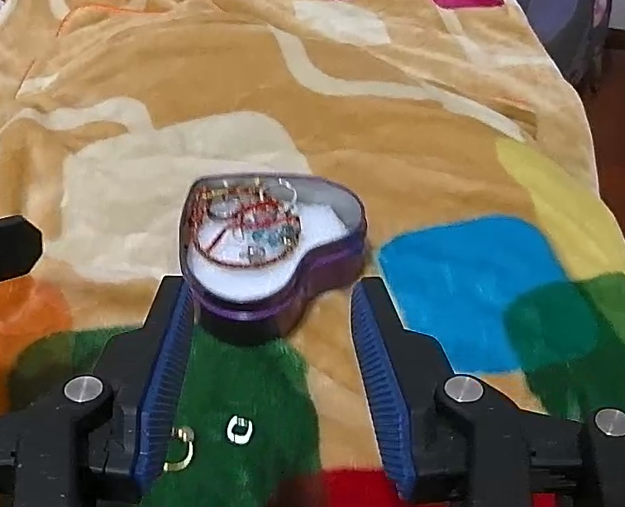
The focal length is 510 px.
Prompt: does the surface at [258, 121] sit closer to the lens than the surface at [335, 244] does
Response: No

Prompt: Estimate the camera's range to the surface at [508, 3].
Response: Approx. 59.8 centimeters

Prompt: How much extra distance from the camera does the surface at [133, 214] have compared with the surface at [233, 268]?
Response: Approx. 5.6 centimeters

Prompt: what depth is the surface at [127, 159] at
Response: Approx. 33.0 centimeters

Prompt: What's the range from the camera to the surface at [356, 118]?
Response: Approx. 35.0 centimeters

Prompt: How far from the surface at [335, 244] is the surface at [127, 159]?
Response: Approx. 17.0 centimeters

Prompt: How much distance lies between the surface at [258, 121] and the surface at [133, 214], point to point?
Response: Approx. 10.9 centimeters

